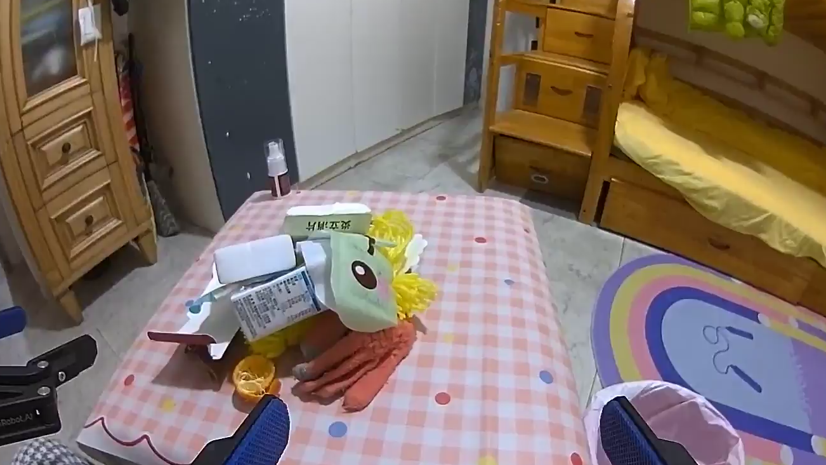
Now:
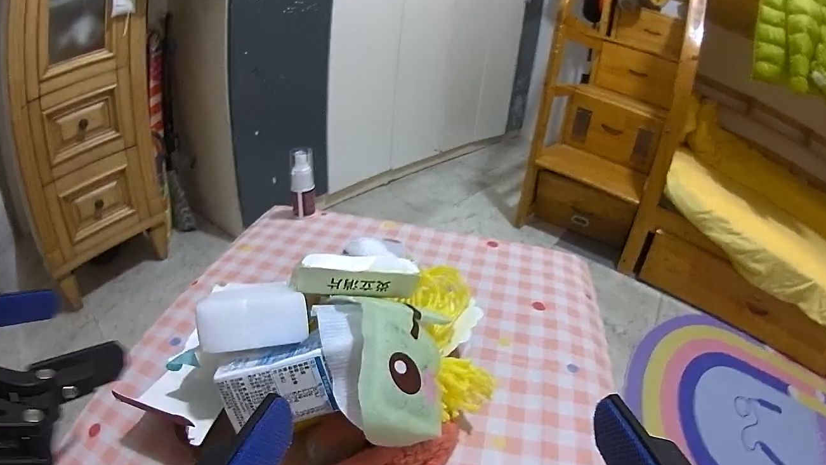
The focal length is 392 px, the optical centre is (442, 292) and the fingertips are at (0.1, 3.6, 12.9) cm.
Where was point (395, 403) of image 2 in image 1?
[358, 294]
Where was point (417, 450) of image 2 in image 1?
[381, 336]
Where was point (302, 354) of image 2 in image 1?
[292, 272]
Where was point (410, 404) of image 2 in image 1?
[370, 296]
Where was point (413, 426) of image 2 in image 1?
[373, 312]
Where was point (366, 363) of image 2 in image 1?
[335, 267]
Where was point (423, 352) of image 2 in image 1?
[377, 263]
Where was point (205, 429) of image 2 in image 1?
[223, 348]
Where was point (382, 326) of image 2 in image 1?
[345, 245]
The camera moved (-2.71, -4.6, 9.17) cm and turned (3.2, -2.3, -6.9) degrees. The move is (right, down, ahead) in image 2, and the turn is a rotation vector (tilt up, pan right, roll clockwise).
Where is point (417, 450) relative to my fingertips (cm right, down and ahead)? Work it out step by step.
Match in image 1: (381, 336)
Lens distortion: too large to triangulate
Depth by eye: about 21.8 cm
Right of the camera: about -1.5 cm
Down from the camera: about 9.3 cm
From the fingertips = (right, down, depth) - fingertips = (-1.5, 9.3, 21.8) - (0.1, 3.6, 12.9) = (-1.6, 5.7, 8.9) cm
Between the fingers? no
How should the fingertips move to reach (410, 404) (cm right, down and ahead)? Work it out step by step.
Match in image 1: (370, 296)
Lens distortion: small
With the camera's turn undone = (370, 296) rotated by (-3.2, 2.3, 6.9) degrees = (385, 310)
Parallax in y = 310 - 404 = -94 px
Pixels from centre = 310 - 292 = 18 px
Depth = (focal length * move down - pixels from centre * move ahead) / parallax = (392 * (-4.6) - 18 * 9.17) / (-94) = (-1803.2 - 165.06) / (-94) = -1968.26 / (-94) = 20.9 cm
Right of the camera: about -1.8 cm
Down from the camera: about 6.2 cm
From the fingertips = (right, down, depth) - fingertips = (-1.8, 6.2, 20.9) - (0.1, 3.6, 12.9) = (-1.9, 2.6, 8.0) cm
Between the fingers? no
